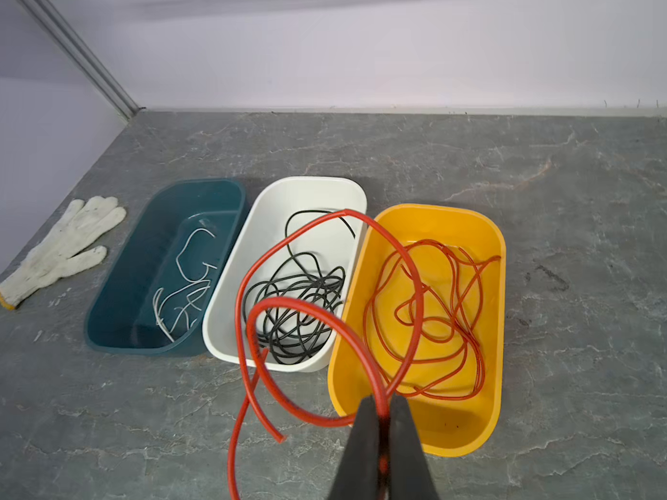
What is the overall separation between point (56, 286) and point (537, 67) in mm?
851

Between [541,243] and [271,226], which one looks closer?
[541,243]

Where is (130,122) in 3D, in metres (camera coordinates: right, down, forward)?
(-0.458, -0.279, 0.807)

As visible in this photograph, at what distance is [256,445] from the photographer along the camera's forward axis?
1.260 ft

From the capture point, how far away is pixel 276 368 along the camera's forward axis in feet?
1.146

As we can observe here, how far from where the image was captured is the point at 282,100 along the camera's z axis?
0.698 m

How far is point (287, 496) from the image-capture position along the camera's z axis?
0.352m

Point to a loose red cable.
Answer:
(258, 313)

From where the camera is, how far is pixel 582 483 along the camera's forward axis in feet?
0.918

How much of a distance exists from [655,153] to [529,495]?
466 millimetres

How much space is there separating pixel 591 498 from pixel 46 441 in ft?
1.994

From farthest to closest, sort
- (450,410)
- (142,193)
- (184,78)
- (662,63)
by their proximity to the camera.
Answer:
(184,78), (142,193), (662,63), (450,410)

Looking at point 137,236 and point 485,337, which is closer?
point 485,337

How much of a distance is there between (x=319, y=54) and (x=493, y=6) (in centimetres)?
30.4

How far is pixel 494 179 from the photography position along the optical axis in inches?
18.10

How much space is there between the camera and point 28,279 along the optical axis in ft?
1.997

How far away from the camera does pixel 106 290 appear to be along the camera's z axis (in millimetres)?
475

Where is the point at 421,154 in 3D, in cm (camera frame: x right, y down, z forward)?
(15.2, -15.2, 52.3)
